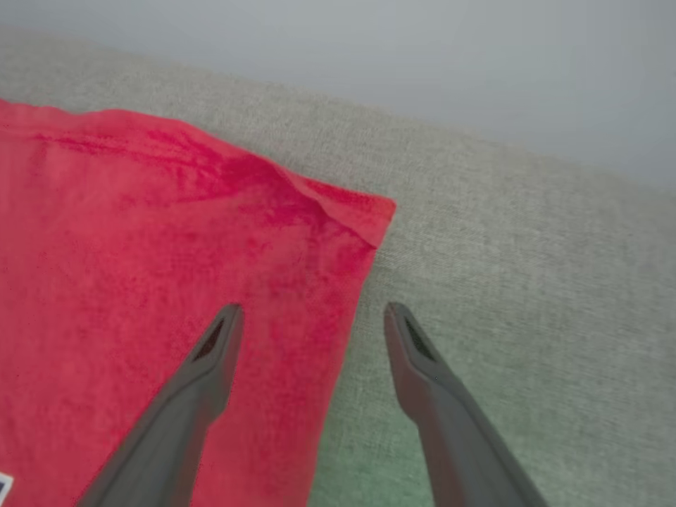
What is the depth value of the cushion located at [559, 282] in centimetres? 15 centimetres
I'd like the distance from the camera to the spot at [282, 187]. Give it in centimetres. 17 centimetres
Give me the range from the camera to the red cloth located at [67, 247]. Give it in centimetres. 15 centimetres
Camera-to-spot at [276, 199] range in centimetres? 16 centimetres
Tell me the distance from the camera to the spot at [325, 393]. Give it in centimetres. 13 centimetres
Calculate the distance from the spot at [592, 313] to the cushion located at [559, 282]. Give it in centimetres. 2 centimetres
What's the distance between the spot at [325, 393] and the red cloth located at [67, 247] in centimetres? 13 centimetres
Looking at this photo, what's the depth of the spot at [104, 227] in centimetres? 15 centimetres
